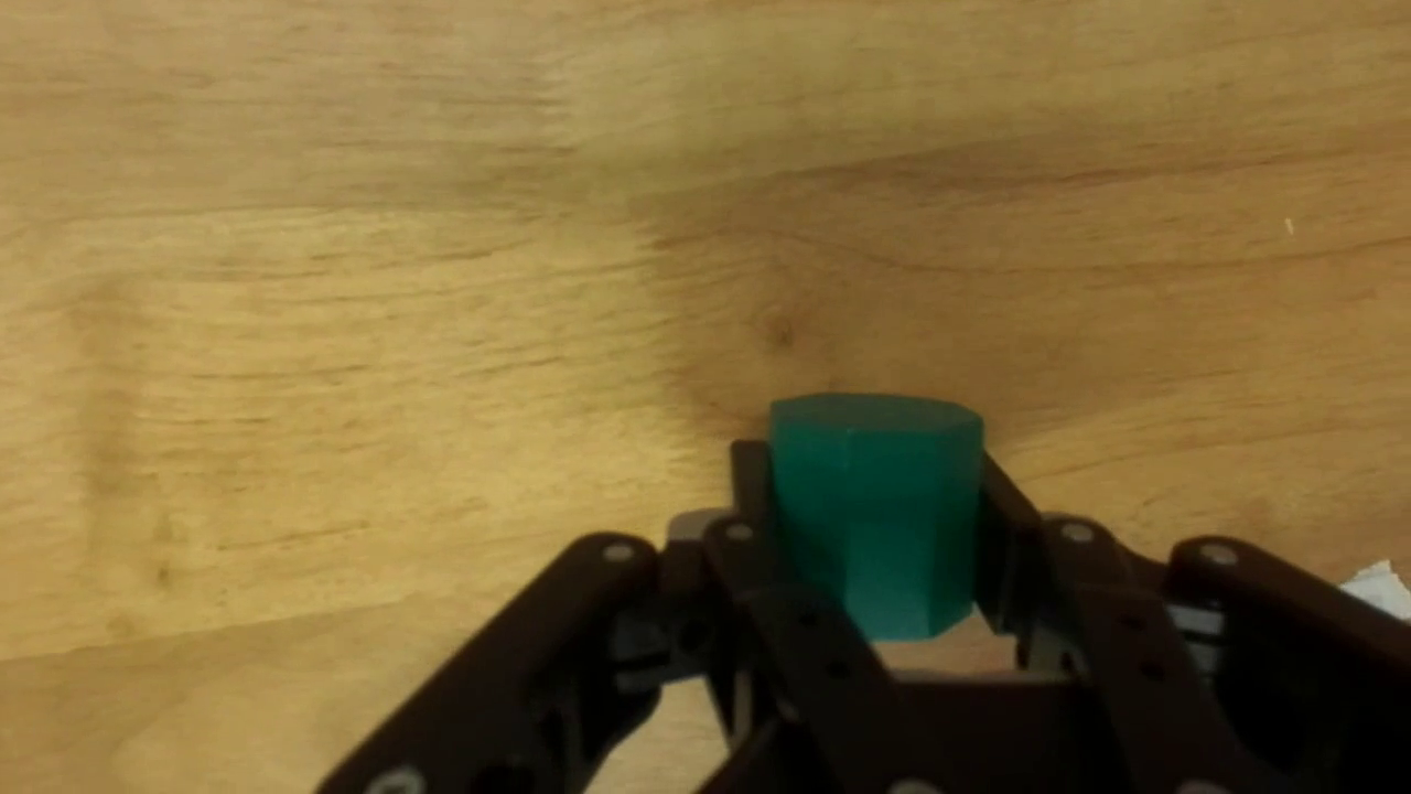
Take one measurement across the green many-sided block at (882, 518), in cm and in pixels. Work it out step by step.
Real span ≈ 3.4 cm
Edges: (779, 518), (977, 518)
Apparent span = 977 - 779 = 198 px
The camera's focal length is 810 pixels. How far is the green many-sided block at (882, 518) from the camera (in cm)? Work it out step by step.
Distance from the camera = focal length · real span / apparent span = 810 · 3.4 / 198 = 13.9 cm
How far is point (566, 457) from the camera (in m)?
0.171
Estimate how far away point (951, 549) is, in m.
0.138
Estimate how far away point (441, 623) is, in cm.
17.7
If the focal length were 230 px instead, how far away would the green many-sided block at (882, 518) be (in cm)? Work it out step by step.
Distance from the camera = focal length · real span / apparent span = 230 · 3.4 / 198 = 3.9 cm
